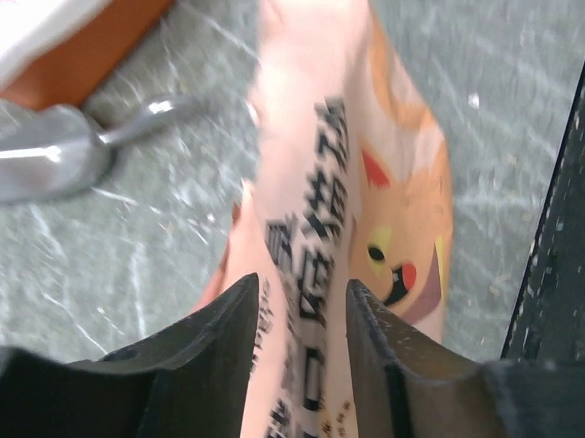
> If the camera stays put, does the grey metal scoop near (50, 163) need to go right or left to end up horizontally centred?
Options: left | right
right
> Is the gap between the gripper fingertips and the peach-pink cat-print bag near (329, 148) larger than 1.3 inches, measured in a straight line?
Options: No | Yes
Yes
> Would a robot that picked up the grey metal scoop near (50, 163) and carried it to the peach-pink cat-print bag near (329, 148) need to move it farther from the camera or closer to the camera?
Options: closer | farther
closer
